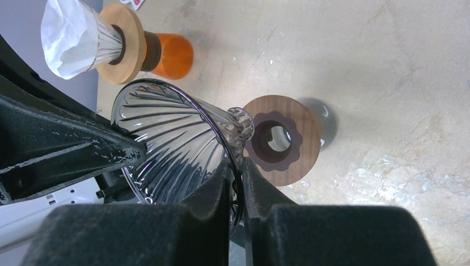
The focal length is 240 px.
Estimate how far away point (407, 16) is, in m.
0.30
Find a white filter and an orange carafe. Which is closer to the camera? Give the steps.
White filter: at (82, 41), depth: about 29.2 cm
Orange carafe: at (175, 64), depth: about 44.9 cm
Comparison: 29.2 < 44.9
Closer: white filter
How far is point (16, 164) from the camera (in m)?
0.14
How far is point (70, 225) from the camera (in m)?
0.03
